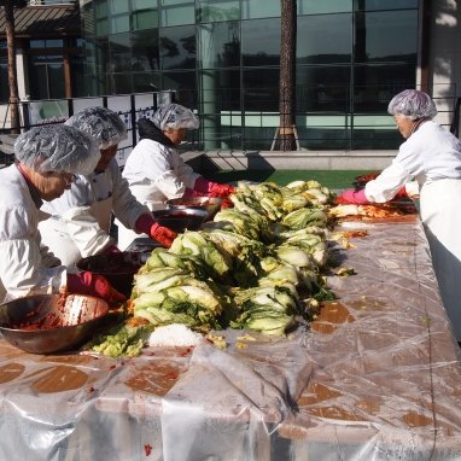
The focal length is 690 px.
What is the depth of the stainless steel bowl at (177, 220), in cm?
451.6
